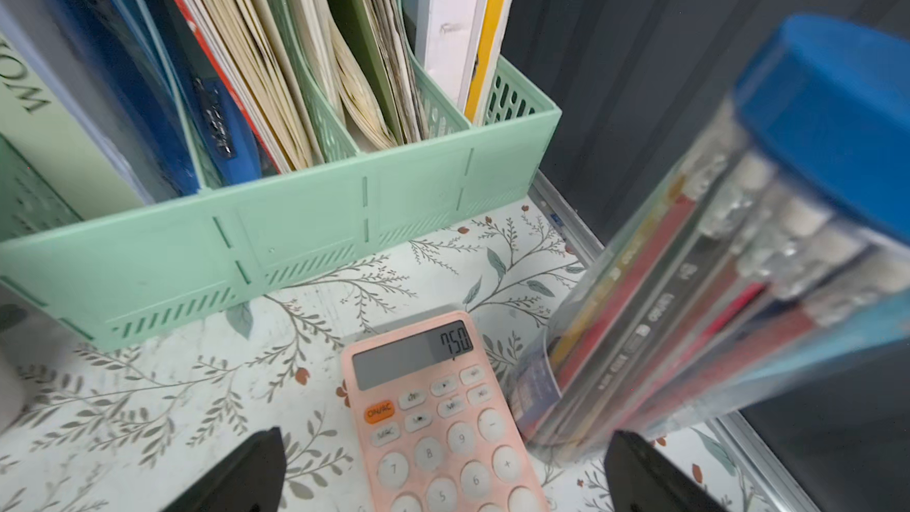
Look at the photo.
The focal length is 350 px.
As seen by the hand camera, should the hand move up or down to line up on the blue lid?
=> Up.
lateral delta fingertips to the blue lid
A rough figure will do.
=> 0.07m to the right.
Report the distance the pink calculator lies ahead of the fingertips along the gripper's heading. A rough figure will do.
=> 0.08m.
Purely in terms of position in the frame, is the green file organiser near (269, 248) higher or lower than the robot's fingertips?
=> Higher.
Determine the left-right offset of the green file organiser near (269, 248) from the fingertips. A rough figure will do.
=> 0.11m to the left.
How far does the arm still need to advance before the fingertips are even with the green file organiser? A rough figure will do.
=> 0.13m.
